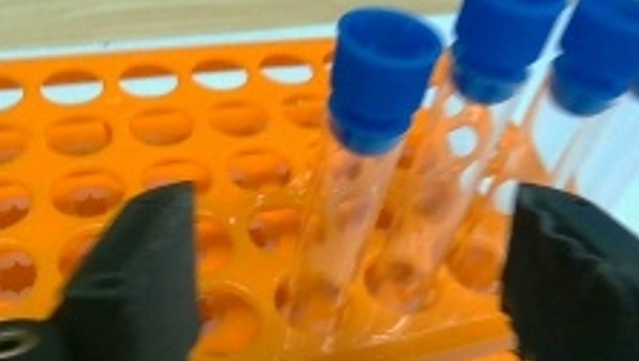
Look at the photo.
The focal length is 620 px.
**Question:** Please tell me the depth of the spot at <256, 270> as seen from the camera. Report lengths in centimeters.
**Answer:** It's roughly 14.6 centimeters from the lens.

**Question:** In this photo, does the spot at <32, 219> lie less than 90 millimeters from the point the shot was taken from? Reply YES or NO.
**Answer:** NO.

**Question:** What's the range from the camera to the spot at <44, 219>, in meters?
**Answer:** Estimated at 0.147 meters.

